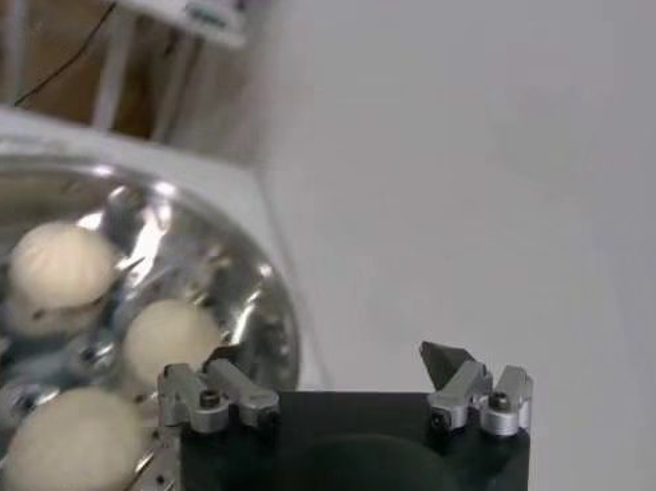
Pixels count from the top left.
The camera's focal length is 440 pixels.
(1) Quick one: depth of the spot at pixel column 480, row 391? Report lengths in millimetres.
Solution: 170mm
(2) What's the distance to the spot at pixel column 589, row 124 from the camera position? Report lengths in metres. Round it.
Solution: 0.38m
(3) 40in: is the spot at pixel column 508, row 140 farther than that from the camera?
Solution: no
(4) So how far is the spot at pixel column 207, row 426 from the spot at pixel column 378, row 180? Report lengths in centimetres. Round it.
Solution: 52cm
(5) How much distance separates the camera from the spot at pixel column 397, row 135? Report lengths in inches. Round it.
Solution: 24in
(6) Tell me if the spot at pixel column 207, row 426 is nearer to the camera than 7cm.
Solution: no
